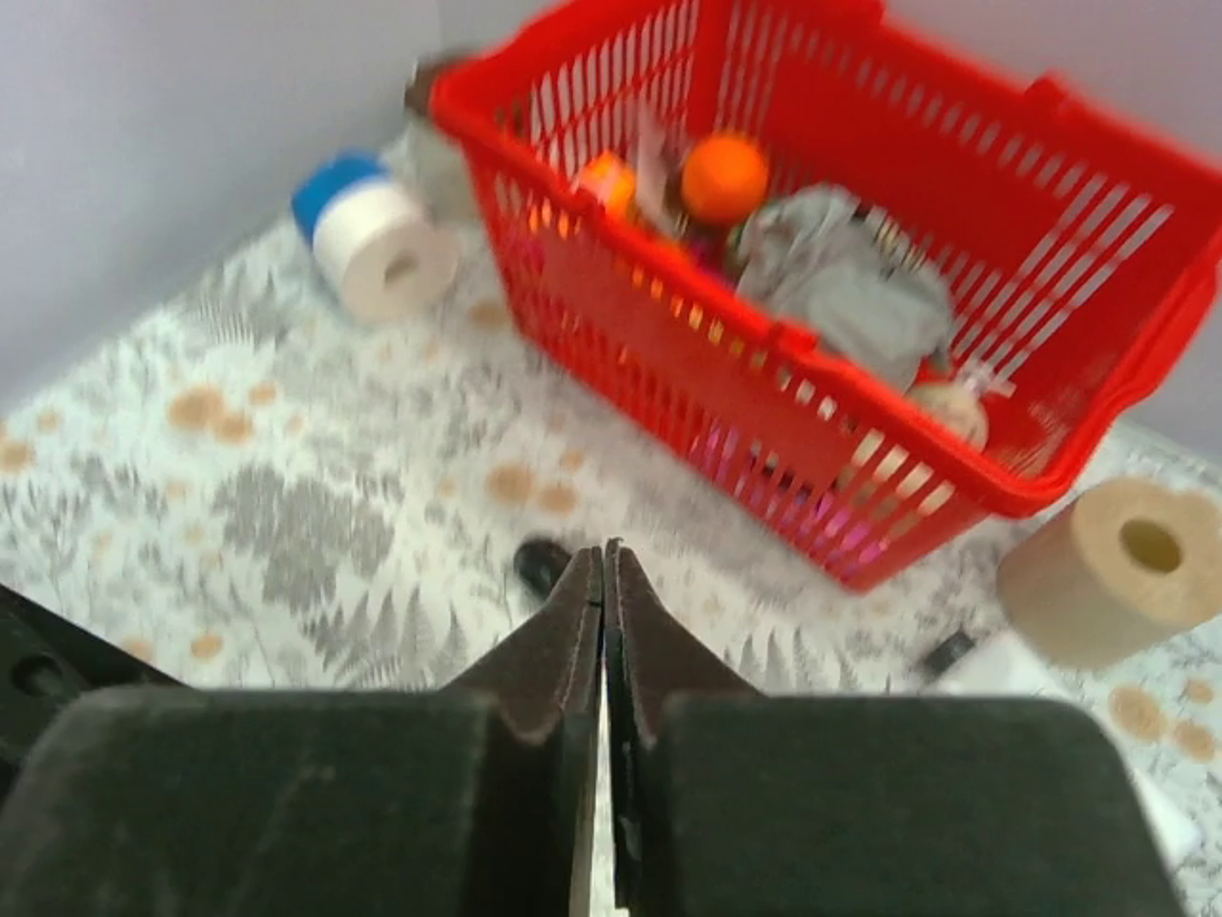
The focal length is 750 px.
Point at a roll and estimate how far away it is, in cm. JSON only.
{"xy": [1121, 572], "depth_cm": 47.6}
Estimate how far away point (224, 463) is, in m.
0.609
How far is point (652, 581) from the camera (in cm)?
57.3
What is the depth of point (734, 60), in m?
0.654
